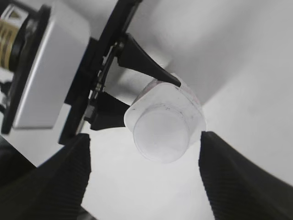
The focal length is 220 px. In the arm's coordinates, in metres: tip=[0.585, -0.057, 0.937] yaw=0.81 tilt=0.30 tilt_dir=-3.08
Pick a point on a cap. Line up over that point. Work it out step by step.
Cap: at (161, 133)
Going straight down, the gripper lands at: (156, 125)
Gap right in the picture: about 0.003 m
Gap up in the picture: about -0.005 m
Picture right, in the arm's axes = (cos(yaw), sin(yaw)) = (cos(0.81), sin(0.81)) = (0.689, 0.724)
Picture up, in the arm's axes = (-sin(yaw), cos(yaw)) = (-0.724, 0.689)
Move = gap right * picture right + gap up * picture up = 0.003 * (0.689, 0.724) + (-0.005) * (-0.724, 0.689) = (0.006, -0.001) m
Goal = tip + move = (0.585, -0.057) + (0.006, -0.001) = (0.591, -0.058) m
Distance to move = sqrt(0.006^2 + (-0.001)^2) = 0.006 m
Already lined up (within 0.02 m)? 0.006 < 0.02, so yes
